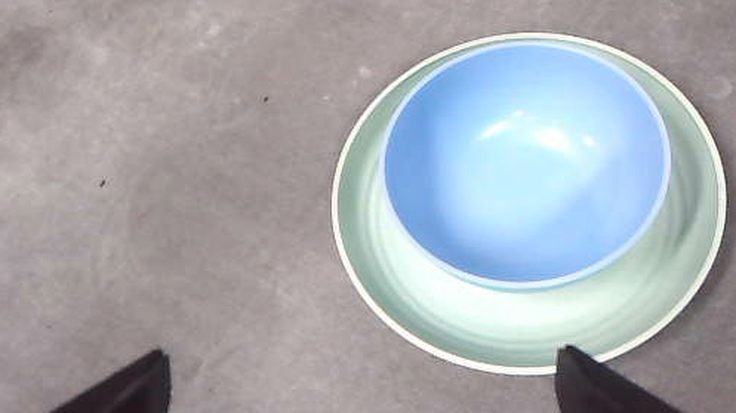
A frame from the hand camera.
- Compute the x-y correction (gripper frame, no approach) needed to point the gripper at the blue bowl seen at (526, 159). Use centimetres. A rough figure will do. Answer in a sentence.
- Aligning the claw with the blue bowl seen at (526, 159) in the end effector's frame takes 9 centimeters right and 4 centimeters down.
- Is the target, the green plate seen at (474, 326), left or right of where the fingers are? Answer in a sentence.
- Relative to the gripper, the green plate seen at (474, 326) is on the right.
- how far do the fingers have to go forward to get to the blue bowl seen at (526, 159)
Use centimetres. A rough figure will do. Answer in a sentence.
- The approach-axis offset between the TCP and the blue bowl seen at (526, 159) is 27 centimeters.
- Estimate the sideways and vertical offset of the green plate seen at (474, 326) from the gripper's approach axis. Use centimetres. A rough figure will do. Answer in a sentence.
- The alignment correction needed for the green plate seen at (474, 326) in the gripper's own frame is 6 centimeters right and 11 centimeters down.
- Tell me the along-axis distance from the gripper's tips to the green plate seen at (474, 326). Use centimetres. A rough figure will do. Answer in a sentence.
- The approach depth from the fingertips to the green plate seen at (474, 326) is about 20 centimeters.
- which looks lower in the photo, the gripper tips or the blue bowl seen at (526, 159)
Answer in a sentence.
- The gripper tips are lower in the photo.
